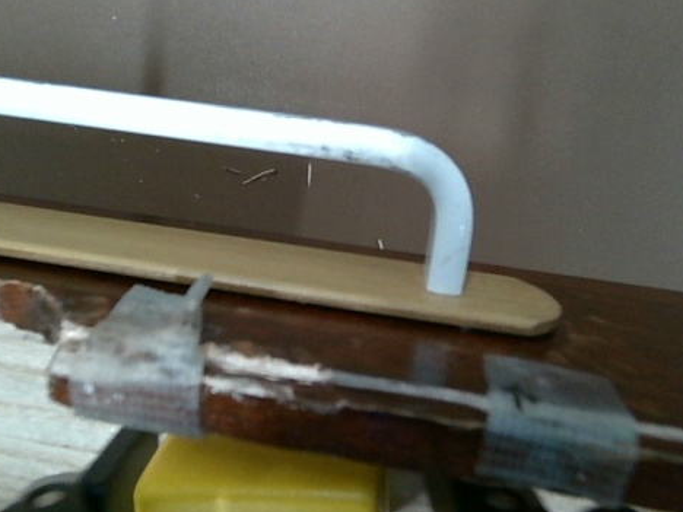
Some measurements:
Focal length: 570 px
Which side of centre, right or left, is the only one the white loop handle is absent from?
right
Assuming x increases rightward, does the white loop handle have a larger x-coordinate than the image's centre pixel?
no
